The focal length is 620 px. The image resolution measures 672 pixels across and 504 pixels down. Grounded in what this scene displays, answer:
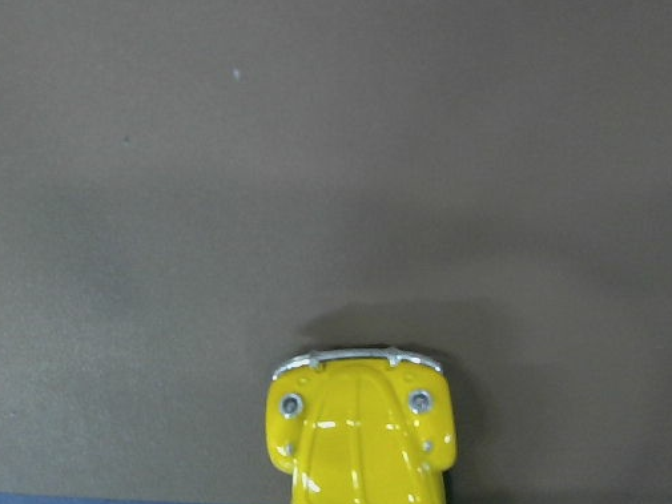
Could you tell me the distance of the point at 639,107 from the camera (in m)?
0.129

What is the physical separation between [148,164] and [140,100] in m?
0.015

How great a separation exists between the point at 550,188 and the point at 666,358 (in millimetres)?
60

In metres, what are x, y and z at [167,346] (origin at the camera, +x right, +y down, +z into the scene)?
(-0.046, 0.026, 0.169)

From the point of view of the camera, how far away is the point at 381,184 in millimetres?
142

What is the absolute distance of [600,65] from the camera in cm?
12.6

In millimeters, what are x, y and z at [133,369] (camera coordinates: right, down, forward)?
(-57, 33, 174)

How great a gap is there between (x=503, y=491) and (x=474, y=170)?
10.6 centimetres

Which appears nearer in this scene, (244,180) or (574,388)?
(244,180)

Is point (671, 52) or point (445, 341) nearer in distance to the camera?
point (671, 52)

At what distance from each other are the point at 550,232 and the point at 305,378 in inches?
2.73

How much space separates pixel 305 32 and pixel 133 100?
0.041m

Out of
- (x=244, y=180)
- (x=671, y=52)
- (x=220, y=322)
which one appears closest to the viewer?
(x=671, y=52)

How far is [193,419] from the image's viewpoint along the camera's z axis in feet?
0.595

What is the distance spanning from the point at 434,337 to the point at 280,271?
44mm

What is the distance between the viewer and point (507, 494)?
7.36 inches

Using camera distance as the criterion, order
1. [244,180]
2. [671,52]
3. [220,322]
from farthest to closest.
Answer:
1. [220,322]
2. [244,180]
3. [671,52]

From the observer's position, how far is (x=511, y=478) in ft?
0.603

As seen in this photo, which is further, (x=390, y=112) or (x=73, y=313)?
(x=73, y=313)

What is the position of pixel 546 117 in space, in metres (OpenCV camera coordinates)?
(0.045, -0.028, 0.132)

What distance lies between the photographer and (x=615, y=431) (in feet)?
0.564

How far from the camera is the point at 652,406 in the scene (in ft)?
0.547

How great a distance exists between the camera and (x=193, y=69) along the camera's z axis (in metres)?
0.133
